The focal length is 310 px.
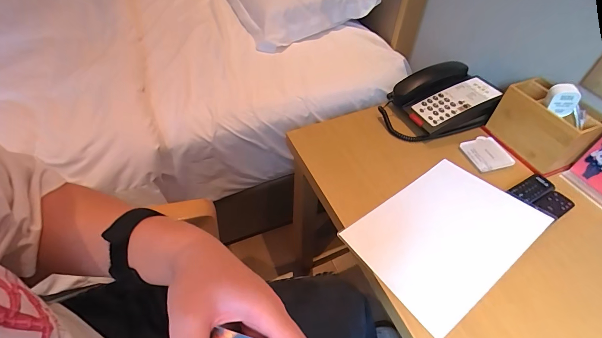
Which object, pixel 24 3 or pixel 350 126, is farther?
pixel 24 3

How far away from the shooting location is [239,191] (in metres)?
0.91

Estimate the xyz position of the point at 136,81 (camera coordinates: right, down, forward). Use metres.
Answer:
(-0.448, -0.239, 0.838)

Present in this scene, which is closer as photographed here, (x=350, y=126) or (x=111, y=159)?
(x=111, y=159)

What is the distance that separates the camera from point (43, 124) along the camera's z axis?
665 millimetres

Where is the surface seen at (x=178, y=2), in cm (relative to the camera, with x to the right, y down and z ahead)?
(-40.1, -54.7, 101.0)

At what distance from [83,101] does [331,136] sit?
559mm

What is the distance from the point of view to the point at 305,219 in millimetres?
1169

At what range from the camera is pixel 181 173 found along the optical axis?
76.2 centimetres

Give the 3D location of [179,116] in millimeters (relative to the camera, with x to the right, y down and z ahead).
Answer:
(-290, -127, 738)

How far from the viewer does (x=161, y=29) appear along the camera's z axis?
1063 mm

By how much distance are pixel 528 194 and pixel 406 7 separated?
0.72 m

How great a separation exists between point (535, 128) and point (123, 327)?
2.578 feet

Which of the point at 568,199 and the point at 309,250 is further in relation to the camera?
the point at 309,250

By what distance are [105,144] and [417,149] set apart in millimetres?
669

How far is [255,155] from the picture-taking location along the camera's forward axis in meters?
0.82

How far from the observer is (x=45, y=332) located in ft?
0.78

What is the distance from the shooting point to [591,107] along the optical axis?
576 mm

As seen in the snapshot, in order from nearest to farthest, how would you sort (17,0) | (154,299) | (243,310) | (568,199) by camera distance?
1. (243,310)
2. (154,299)
3. (568,199)
4. (17,0)

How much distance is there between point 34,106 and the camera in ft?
2.23

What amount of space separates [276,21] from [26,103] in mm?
693

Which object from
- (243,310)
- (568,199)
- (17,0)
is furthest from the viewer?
(17,0)

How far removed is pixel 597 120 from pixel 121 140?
36.57 inches
